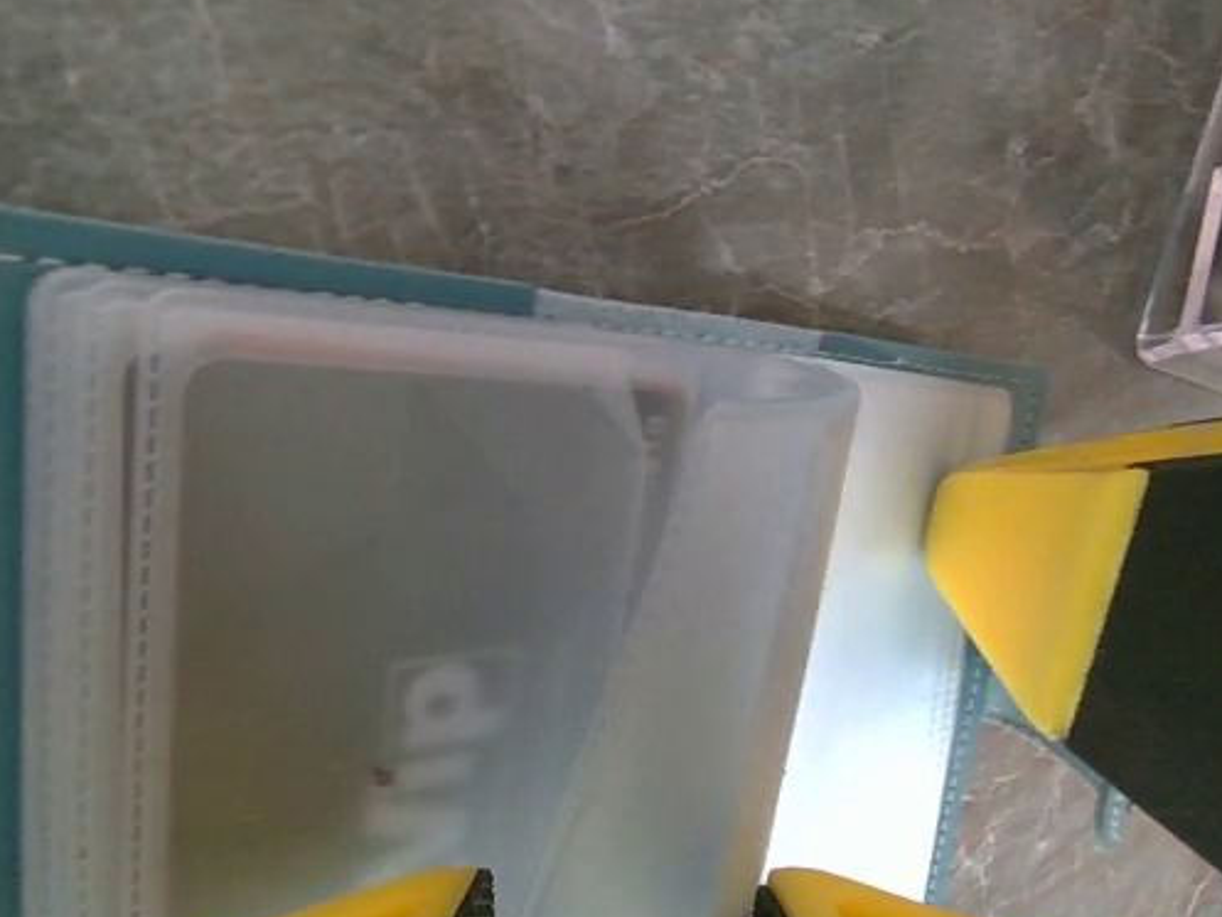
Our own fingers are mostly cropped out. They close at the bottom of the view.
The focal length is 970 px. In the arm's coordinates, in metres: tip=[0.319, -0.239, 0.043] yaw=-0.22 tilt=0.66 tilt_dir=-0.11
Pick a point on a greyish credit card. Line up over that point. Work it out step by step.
Greyish credit card: pixel (377, 625)
Spot straight below the gripper: (459, 759)
Offset right in the image: about -0.008 m
Offset up in the image: about 0.020 m
Image right, in the arm's axes = (cos(yaw), sin(yaw)) = (cos(-0.22), sin(-0.22)) = (0.976, -0.218)
Image up, in the arm's axes = (-sin(yaw), cos(yaw)) = (0.218, 0.976)
Move = offset right * image right + offset up * image up = -0.008 * (0.976, -0.218) + 0.020 * (0.218, 0.976) = (-0.003, 0.021) m
Target = tip + move = (0.319, -0.239) + (-0.003, 0.021) = (0.316, -0.218) m
Distance to move = sqrt((-0.003)^2 + 0.021^2) = 0.021 m
Already lined up (within 0.02 m)? 0.021 >= 0.02, so no
